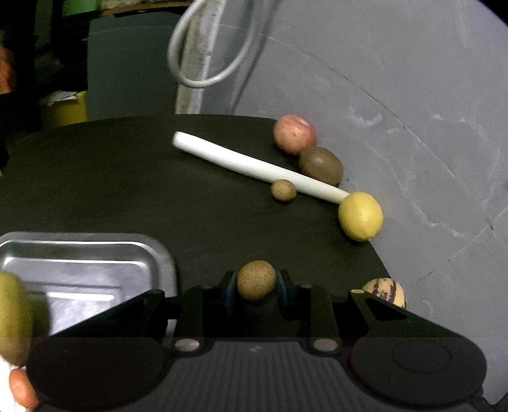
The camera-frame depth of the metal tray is 15.7cm.
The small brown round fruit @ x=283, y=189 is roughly 3.0cm across.
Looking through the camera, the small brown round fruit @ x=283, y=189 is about 26.6cm away.
